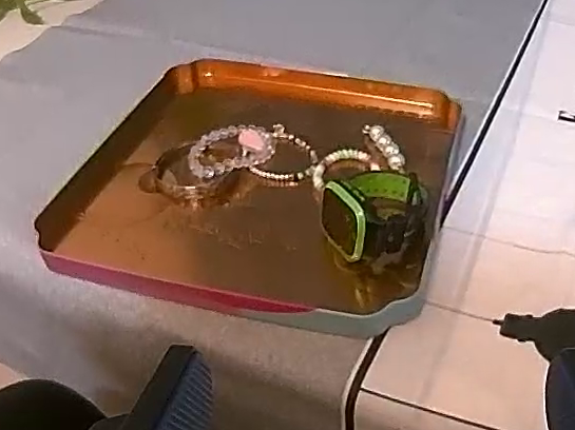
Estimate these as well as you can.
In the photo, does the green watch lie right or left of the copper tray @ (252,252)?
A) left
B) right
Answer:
B
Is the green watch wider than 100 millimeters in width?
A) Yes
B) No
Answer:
B
